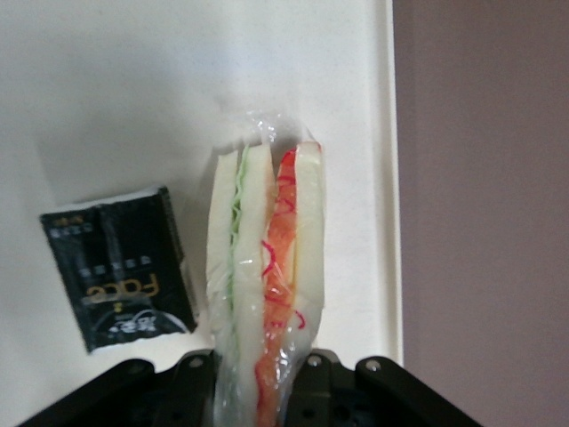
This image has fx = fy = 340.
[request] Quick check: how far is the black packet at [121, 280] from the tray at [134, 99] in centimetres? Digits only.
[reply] 9.0
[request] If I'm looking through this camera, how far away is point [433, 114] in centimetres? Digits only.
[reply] 19.8
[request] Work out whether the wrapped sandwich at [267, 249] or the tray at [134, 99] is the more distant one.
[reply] tray
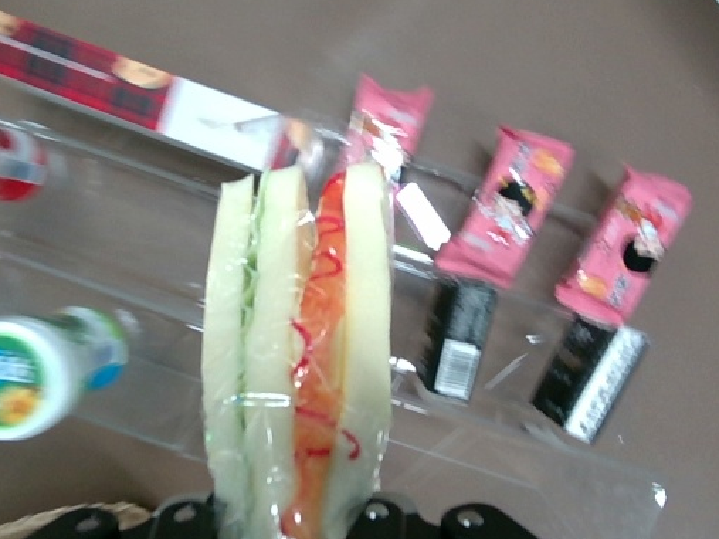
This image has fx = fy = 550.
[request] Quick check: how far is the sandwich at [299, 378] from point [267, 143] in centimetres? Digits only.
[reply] 26.3
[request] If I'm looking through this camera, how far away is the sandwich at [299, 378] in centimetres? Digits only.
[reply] 12.3
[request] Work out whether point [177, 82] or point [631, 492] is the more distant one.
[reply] point [631, 492]
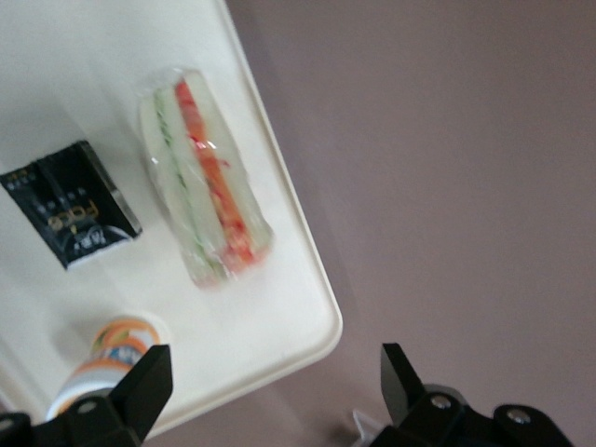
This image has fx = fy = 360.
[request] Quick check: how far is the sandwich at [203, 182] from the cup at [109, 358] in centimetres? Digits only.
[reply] 13.3
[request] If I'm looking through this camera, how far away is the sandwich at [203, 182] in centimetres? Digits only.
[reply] 22.6
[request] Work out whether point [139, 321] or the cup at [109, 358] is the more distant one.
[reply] point [139, 321]
